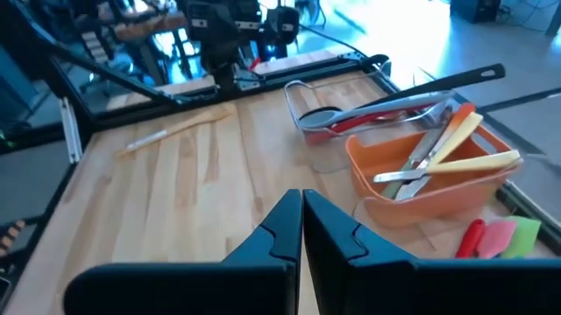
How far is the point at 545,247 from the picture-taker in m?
0.35

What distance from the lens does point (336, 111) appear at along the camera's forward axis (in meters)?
0.55

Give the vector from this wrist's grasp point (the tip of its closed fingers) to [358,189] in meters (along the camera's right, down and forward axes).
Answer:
(0.106, 0.028, 0.310)

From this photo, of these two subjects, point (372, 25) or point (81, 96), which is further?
point (372, 25)

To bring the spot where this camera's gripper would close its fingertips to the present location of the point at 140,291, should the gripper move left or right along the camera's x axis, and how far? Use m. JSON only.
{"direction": "left", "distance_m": 0.027}

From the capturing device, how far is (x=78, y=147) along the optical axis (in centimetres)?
64.6

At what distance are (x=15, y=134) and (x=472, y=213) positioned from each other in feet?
3.26

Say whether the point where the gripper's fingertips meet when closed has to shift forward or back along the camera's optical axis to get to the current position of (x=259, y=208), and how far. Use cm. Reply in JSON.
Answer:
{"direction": "forward", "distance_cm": 35.7}

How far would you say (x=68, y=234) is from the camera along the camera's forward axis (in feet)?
1.57

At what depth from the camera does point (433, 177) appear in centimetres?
41.4

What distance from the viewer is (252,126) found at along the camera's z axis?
643 mm

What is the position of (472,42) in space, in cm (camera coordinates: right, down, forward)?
(180.8, -108.1, 265.3)

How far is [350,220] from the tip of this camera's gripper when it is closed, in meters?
0.03

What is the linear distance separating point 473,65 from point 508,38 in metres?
0.64

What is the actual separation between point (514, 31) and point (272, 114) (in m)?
3.24

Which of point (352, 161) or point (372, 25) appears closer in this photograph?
point (352, 161)

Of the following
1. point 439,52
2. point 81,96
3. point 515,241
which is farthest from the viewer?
point 439,52

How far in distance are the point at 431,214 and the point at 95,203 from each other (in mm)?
565

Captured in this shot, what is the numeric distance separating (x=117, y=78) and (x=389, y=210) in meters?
0.63

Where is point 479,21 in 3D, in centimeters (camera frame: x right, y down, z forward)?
(202.4, -137.4, 285.2)

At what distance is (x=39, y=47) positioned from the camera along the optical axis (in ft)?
1.85

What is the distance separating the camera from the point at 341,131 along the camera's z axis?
52.8cm

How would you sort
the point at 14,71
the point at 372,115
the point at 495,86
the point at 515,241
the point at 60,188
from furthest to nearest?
the point at 14,71, the point at 495,86, the point at 60,188, the point at 372,115, the point at 515,241

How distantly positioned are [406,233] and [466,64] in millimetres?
2584

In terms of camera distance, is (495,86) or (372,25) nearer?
(495,86)

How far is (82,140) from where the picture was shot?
0.68 meters

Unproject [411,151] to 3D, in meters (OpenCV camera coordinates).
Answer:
(0.220, -0.010, 0.475)
